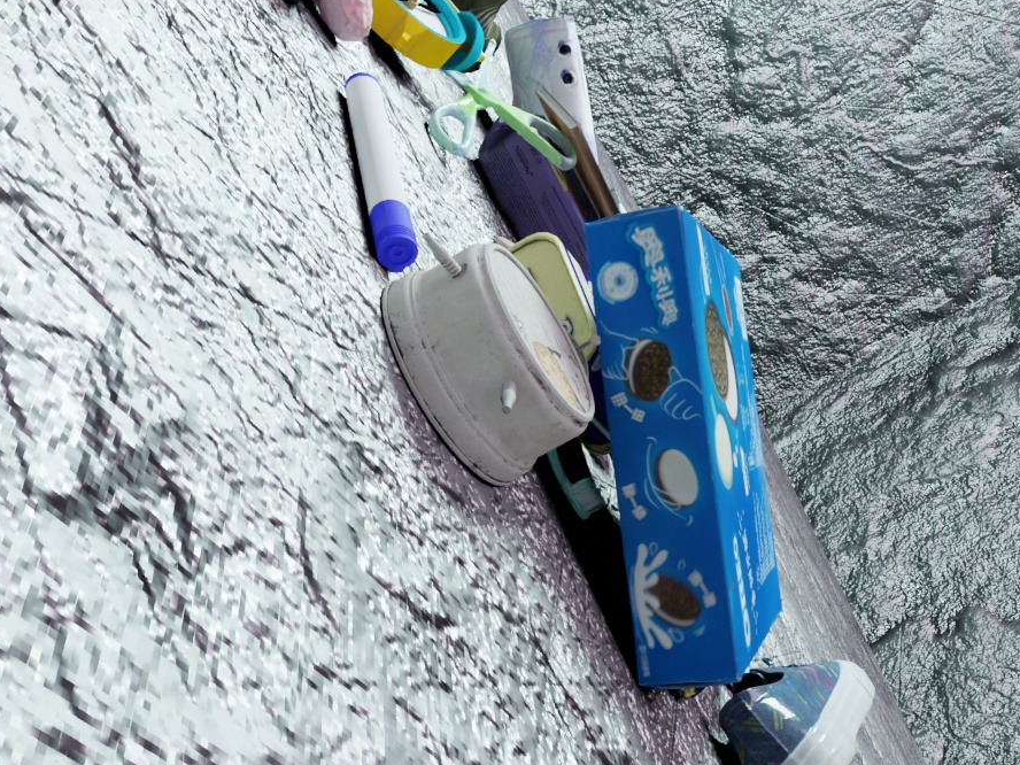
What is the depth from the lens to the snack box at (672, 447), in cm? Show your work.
Opposite edges: (656, 206), (714, 684)
True size parallel to the image plane ≈ 27.6 cm
Size in the image = √((714 - 656)² + (684 - 206)²) = 482 px
Focal length ≈ 1050 px
Depth = focal length × true size / size in the image = 1050 × 27.6 / 482 = 60.1 cm
